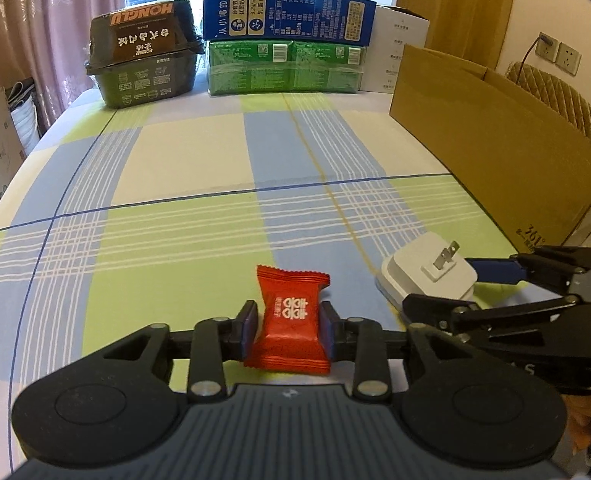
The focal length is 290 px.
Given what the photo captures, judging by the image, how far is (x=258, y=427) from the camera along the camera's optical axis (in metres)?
0.049

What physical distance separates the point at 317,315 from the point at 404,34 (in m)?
0.531

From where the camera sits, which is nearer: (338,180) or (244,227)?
(244,227)

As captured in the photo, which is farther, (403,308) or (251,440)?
(403,308)

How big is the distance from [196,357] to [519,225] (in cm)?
30.9

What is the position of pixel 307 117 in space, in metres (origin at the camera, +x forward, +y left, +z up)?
(0.375, -0.018, 0.171)

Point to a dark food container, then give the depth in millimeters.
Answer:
(142,58), 317 millimeters

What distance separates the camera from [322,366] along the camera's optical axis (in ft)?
0.446

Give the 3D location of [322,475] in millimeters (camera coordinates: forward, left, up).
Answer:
(37, -5, -41)

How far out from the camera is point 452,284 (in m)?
0.169

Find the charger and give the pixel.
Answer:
(425, 272)

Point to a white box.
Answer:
[398, 47]

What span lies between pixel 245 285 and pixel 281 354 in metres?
0.069

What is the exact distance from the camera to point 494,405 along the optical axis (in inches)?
1.78

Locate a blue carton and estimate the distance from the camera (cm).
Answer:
[288, 17], 34.0 cm

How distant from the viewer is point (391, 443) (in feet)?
0.142

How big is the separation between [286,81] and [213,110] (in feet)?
0.439

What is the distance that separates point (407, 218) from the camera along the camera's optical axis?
10.06 inches

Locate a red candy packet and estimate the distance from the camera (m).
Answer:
(291, 322), 0.141 m

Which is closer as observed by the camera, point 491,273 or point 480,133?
point 491,273

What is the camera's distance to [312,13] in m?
0.341

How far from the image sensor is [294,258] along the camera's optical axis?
0.213m
